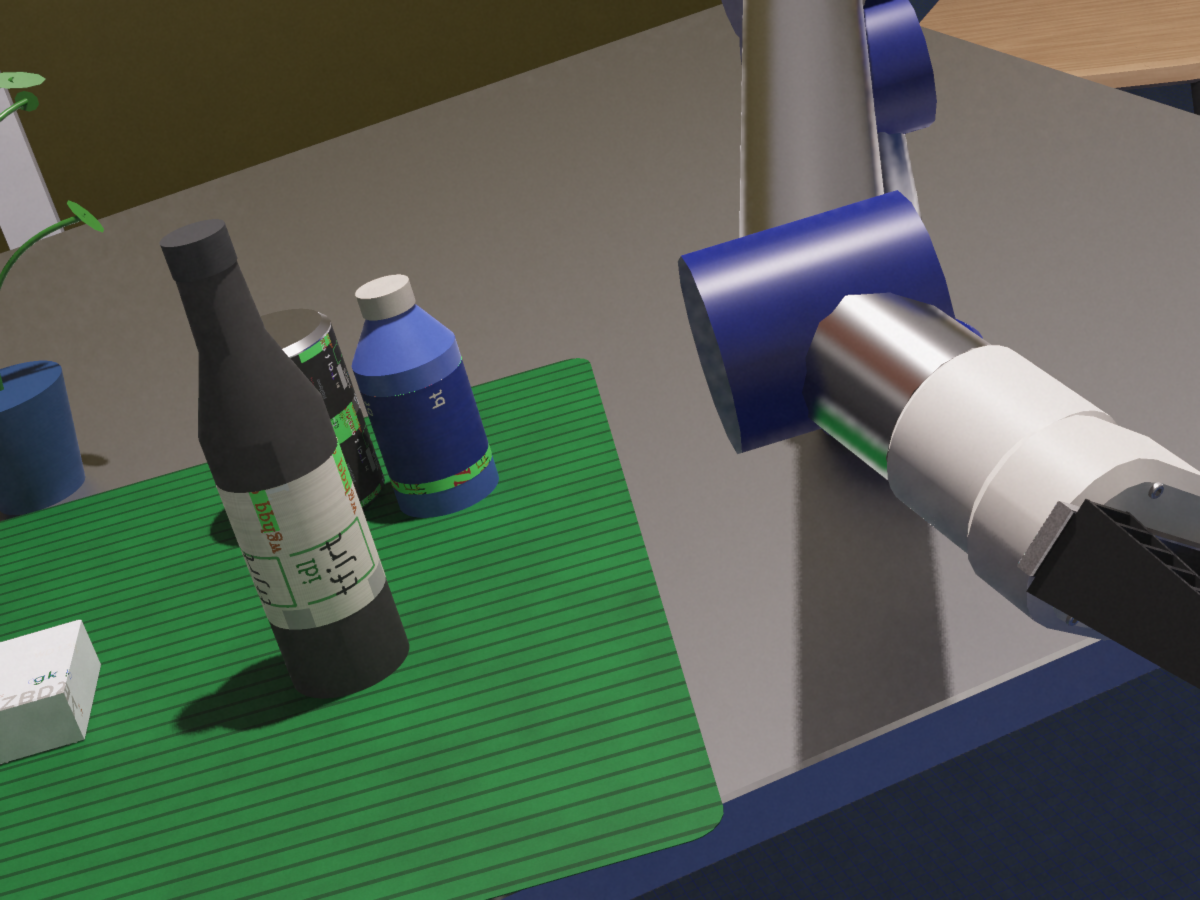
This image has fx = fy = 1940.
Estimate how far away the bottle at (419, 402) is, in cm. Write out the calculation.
True size: about 13.5 cm
Opposite edges: (378, 278), (456, 511)
Size in the image = sqrt((456 - 378)^2 + (511 - 278)^2) = 246 px
Depth = focal length * true size / size in the image = 1940 * 13.5 / 246 = 106.5 cm
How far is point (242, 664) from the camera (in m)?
0.983
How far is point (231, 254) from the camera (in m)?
0.859
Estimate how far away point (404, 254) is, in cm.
149.7
